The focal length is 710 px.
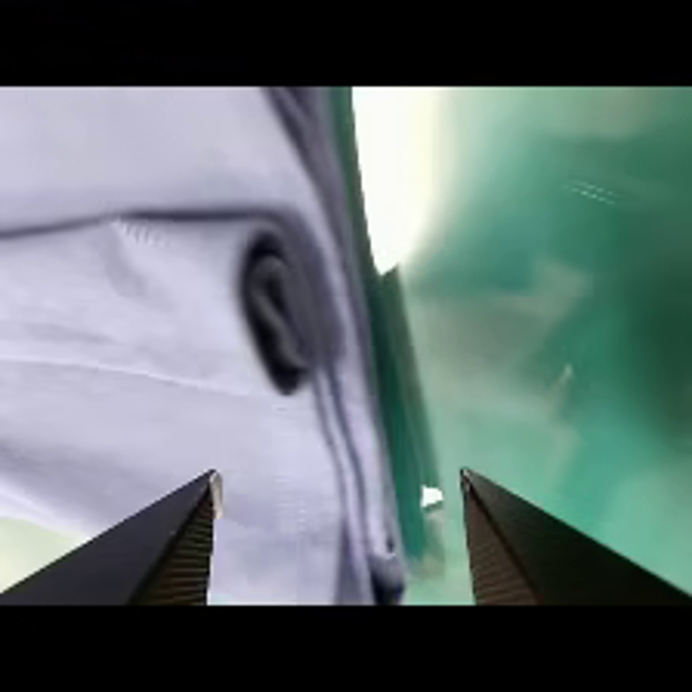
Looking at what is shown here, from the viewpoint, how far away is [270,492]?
0.256 meters

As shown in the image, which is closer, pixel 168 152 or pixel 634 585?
pixel 634 585

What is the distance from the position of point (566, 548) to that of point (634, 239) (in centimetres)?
8.0

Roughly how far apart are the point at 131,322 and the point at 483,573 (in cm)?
13.9

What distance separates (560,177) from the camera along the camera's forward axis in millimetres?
166

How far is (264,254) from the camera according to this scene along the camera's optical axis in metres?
0.200

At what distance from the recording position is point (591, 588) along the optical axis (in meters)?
0.114

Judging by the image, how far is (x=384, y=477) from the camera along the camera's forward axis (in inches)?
9.24

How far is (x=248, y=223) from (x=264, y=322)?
3.1cm

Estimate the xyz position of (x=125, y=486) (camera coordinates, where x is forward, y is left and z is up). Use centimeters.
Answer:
(29.1, 7.2, -4.2)

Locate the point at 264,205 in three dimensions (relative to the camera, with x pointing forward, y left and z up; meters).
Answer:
(0.192, 0.010, 0.048)

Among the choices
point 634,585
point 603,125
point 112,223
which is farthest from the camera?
point 112,223

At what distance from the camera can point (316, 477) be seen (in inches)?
9.56

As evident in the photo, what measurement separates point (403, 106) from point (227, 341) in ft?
0.287

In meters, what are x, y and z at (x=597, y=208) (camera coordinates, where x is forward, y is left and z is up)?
(0.165, -0.069, 0.041)

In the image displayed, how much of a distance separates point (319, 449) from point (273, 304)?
0.178ft

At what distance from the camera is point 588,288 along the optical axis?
6.91 inches

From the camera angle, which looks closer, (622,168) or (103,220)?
(622,168)

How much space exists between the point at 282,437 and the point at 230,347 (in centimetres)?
3.6

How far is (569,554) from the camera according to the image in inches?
4.92

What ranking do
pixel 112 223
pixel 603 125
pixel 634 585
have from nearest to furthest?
pixel 634 585 < pixel 603 125 < pixel 112 223

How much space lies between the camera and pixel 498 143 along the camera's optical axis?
0.168m

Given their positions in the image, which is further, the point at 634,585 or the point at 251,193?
the point at 251,193
